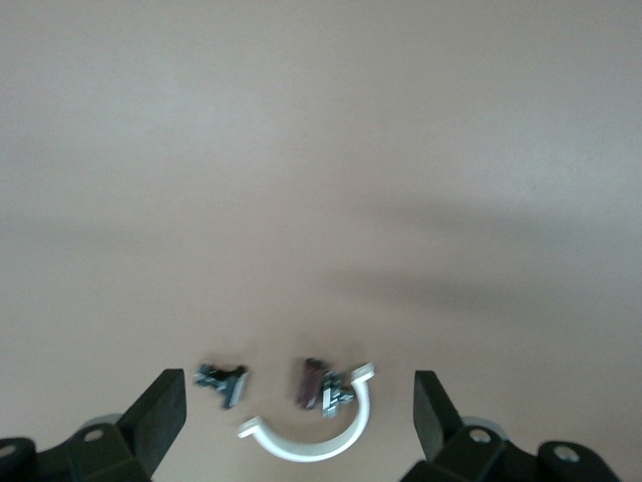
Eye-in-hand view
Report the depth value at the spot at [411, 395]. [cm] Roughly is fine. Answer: 53 centimeters
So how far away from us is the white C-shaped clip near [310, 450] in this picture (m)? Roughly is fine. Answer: 0.54 meters
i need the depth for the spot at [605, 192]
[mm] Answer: 473 millimeters
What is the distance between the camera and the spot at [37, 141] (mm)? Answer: 463 millimeters
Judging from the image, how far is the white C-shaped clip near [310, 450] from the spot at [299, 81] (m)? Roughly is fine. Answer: 0.48 meters
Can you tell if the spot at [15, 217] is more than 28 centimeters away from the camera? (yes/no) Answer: yes
